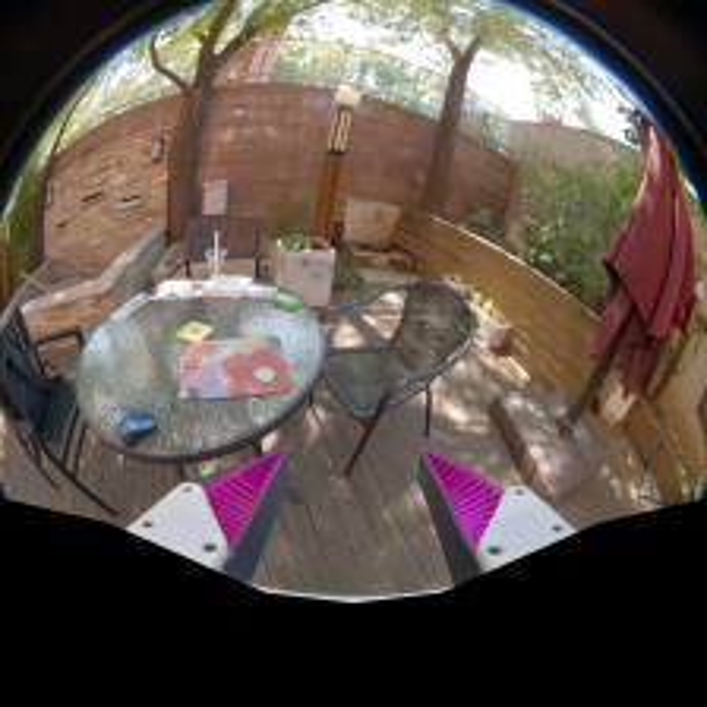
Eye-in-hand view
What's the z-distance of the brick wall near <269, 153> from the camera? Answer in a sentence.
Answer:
From the lens, the brick wall near <269, 153> is about 2.71m away.
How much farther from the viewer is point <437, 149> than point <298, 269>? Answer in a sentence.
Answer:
Compared with point <298, 269>, point <437, 149> is farther from the lens by 0.76m.
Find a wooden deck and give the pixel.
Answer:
<475, 427>
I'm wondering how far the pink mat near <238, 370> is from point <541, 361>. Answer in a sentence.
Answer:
Point <541, 361> and the pink mat near <238, 370> are 2.43m apart.
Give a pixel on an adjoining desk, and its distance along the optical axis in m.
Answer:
I don't see the adjoining desk anywhere in the frame.
